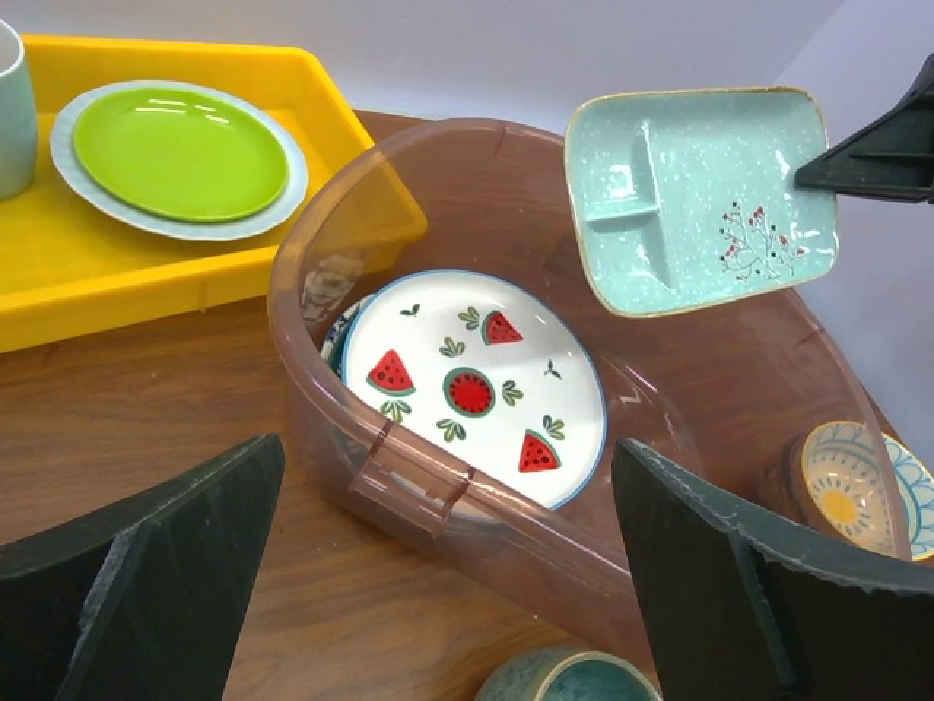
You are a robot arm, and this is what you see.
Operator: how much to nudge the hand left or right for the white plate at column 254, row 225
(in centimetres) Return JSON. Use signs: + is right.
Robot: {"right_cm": -16.1}
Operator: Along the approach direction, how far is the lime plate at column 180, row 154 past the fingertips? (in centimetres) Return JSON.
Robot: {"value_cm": 33.8}
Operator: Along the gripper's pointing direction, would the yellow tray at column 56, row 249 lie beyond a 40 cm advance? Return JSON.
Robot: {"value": false}
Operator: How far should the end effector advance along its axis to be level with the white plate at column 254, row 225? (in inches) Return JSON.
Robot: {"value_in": 11.3}
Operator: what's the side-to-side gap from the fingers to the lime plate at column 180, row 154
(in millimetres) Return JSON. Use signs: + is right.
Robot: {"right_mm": -224}
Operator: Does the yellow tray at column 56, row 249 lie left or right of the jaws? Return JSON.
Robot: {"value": "left"}
